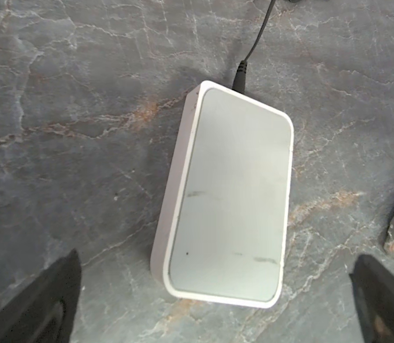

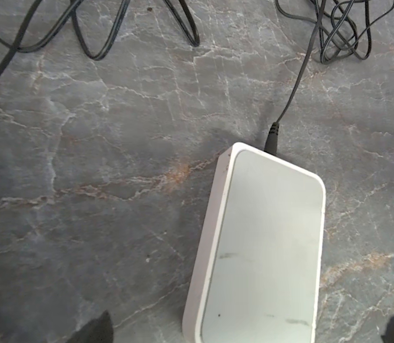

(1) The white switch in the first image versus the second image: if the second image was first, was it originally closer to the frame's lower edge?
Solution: Yes
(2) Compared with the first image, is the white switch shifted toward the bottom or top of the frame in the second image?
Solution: Bottom
